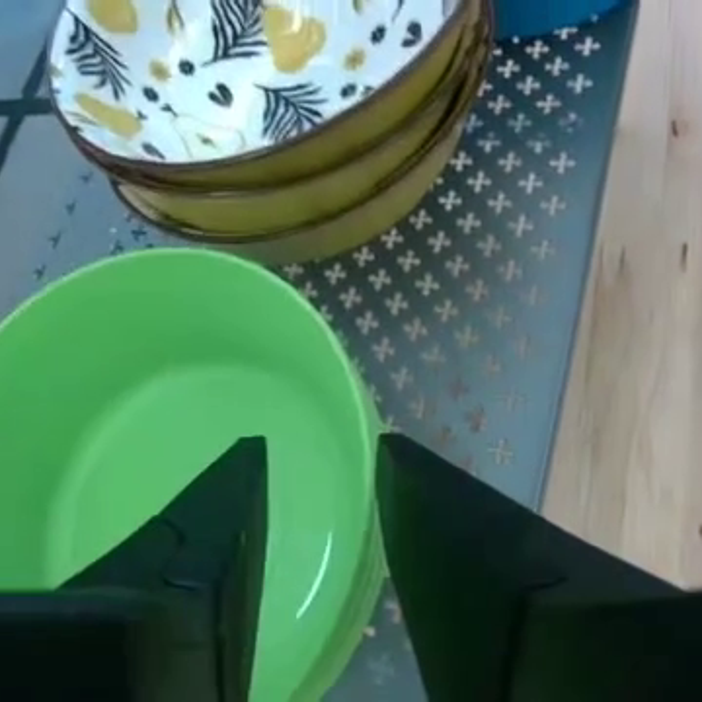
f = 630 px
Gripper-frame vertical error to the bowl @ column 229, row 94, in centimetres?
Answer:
Up 6.6 centimeters.
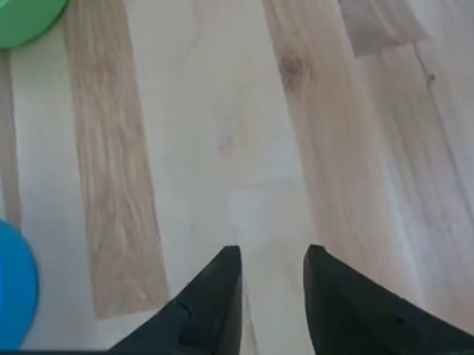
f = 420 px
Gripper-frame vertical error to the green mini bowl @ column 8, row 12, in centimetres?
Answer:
Up 6.7 centimeters.
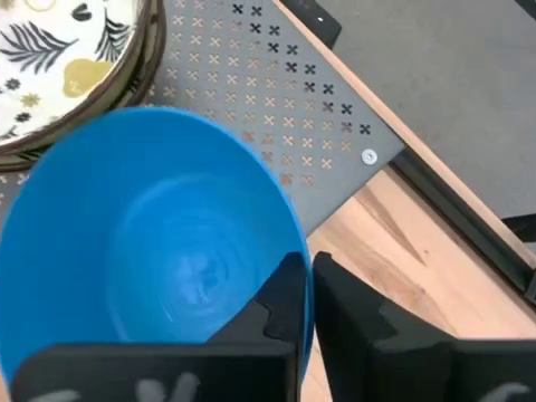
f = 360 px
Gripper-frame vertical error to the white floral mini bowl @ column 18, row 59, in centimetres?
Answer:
Up 5.9 centimeters.
